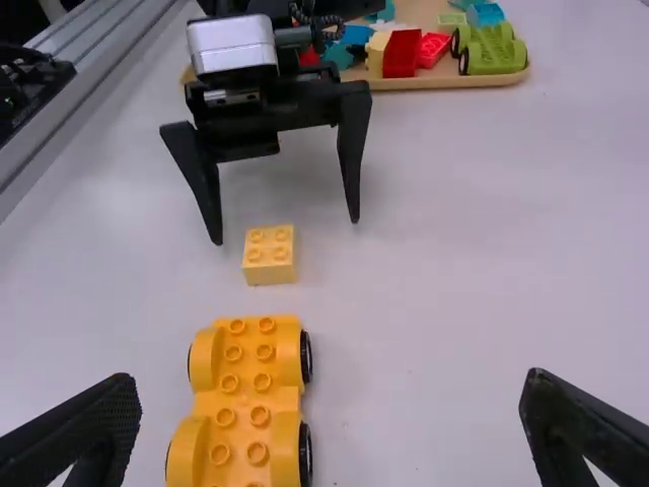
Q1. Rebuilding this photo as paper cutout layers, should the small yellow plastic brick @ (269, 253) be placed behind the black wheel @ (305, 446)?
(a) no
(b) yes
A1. b

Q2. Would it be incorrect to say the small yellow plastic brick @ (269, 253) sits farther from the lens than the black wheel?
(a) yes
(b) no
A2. b

